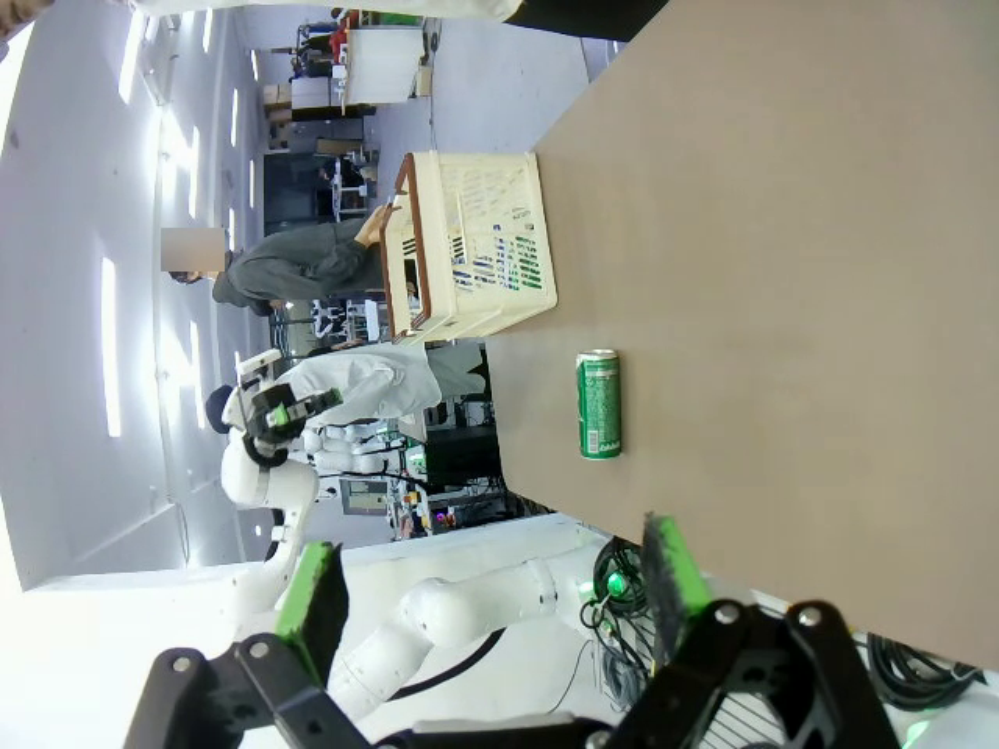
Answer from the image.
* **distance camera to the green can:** 66.3cm
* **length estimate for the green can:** 13.2cm
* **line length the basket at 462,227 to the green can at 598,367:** 29.5cm
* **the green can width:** 5.1cm
